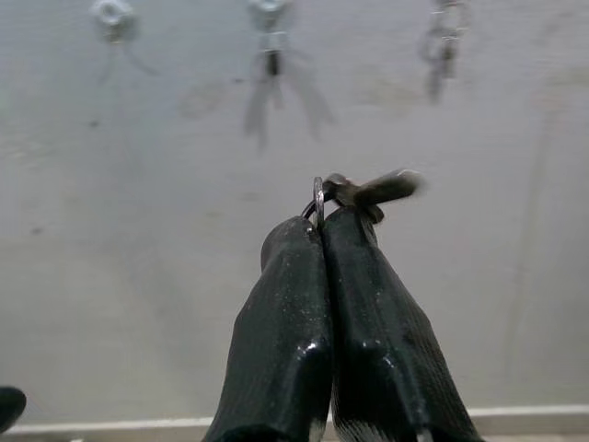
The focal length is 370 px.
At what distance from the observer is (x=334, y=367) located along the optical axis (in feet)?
0.203

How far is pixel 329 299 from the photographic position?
6.6 cm

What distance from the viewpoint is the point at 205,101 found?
0.569 meters

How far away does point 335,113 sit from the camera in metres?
0.562

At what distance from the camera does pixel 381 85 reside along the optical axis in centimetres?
54.0

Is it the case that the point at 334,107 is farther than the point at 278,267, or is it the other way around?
the point at 334,107

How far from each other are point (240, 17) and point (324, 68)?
134 mm

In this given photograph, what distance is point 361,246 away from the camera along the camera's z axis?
0.246ft

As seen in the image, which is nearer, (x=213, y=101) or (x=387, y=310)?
(x=387, y=310)

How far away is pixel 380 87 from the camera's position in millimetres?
541

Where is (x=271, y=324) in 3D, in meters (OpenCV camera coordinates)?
(-0.004, 0.017, 0.059)

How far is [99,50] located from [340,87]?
14.12 inches

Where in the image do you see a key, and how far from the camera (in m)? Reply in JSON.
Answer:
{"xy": [363, 191], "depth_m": 0.095}

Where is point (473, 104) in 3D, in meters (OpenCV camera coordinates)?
(0.264, -0.165, 0.544)

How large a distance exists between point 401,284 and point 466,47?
54.8cm

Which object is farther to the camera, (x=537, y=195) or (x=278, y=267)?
(x=537, y=195)

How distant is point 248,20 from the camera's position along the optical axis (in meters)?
0.510

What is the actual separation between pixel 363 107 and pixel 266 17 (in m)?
0.184
